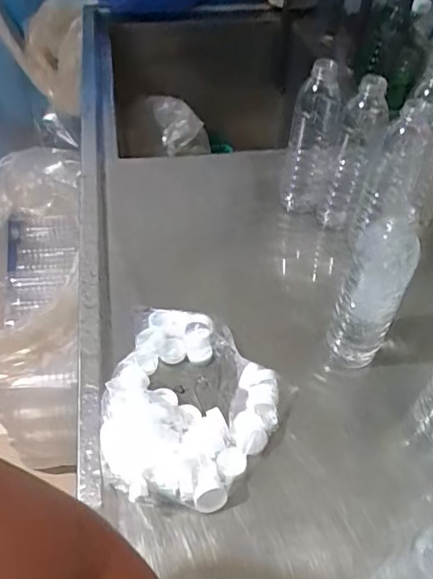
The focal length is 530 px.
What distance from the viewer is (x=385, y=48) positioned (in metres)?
0.93

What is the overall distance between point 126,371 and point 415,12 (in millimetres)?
759

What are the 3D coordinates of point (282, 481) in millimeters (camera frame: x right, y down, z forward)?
(66, 193, 521)

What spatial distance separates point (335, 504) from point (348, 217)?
416 millimetres

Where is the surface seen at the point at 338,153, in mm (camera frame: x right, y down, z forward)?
(165, -184, 725)

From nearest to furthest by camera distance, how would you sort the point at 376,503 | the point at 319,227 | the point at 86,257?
the point at 376,503 → the point at 86,257 → the point at 319,227

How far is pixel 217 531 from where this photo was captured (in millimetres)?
486

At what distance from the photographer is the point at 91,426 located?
534mm

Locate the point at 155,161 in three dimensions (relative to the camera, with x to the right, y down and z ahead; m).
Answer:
(-0.098, -0.204, 0.857)

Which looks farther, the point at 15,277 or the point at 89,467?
the point at 15,277

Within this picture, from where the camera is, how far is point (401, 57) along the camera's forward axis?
955mm

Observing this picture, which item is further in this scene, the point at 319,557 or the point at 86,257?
the point at 86,257

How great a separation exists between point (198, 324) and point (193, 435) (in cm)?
13.7

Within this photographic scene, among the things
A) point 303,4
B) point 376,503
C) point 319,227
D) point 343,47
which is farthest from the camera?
point 303,4

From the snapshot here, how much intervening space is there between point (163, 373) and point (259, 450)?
138mm

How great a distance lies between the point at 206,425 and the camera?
20.90 inches

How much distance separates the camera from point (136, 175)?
876mm

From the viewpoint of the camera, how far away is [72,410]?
1.16m

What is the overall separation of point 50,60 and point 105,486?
4.743 ft

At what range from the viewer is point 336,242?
0.80 metres

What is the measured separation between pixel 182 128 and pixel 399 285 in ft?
2.56

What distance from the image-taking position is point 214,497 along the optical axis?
1.564ft

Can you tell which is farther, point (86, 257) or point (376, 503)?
point (86, 257)
